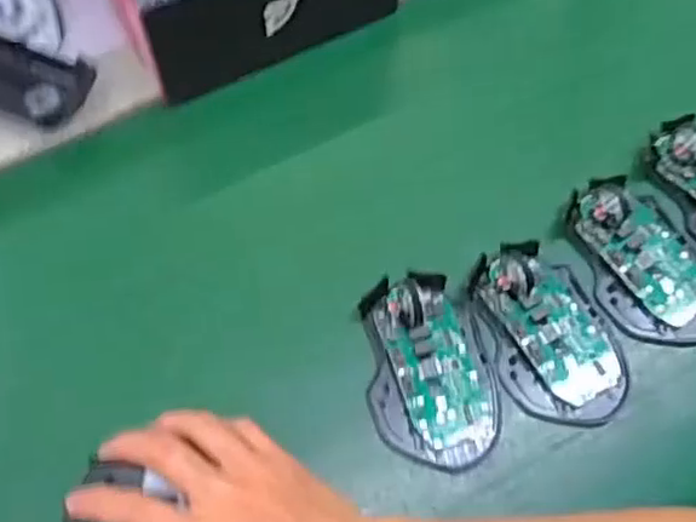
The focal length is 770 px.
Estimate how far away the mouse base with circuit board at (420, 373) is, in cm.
44.7
